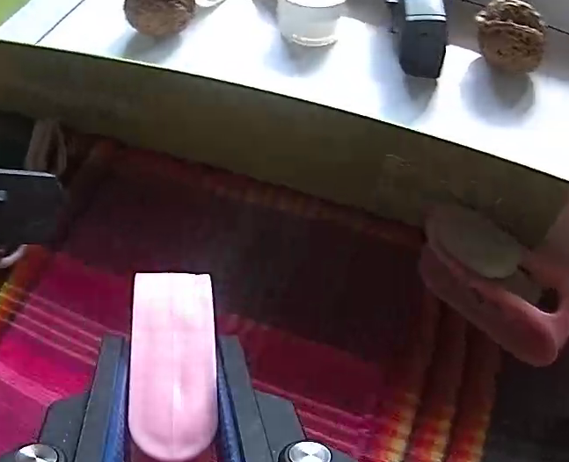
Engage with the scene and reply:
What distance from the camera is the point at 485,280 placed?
125 mm

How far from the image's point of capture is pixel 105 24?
0.692 feet

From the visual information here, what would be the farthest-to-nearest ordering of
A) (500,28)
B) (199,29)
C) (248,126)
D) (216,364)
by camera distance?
(199,29)
(500,28)
(248,126)
(216,364)

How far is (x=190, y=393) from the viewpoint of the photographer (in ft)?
0.323

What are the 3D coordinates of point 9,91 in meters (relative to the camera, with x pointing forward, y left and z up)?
(0.166, 0.094, 0.049)

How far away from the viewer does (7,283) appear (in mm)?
139

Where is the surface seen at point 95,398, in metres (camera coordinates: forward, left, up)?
(0.089, 0.033, -0.030)

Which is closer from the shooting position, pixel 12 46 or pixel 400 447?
pixel 400 447

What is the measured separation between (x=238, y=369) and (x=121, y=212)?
0.243 feet

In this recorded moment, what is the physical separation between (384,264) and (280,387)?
0.046 m

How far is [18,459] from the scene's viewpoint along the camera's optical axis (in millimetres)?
71

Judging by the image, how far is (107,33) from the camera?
20.7 centimetres

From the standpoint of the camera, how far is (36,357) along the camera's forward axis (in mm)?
127

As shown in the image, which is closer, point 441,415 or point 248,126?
point 441,415

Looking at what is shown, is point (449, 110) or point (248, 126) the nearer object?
point (248, 126)

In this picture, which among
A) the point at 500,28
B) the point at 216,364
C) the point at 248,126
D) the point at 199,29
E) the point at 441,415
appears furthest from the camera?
the point at 199,29

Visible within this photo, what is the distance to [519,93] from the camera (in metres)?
0.194

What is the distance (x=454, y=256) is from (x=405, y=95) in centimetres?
8.2

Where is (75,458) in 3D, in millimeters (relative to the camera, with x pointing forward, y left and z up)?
(74, 31, -36)

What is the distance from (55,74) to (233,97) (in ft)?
0.199

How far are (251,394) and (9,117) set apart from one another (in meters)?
0.146

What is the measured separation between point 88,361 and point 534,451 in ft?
0.385

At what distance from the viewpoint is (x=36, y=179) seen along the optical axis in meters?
0.123
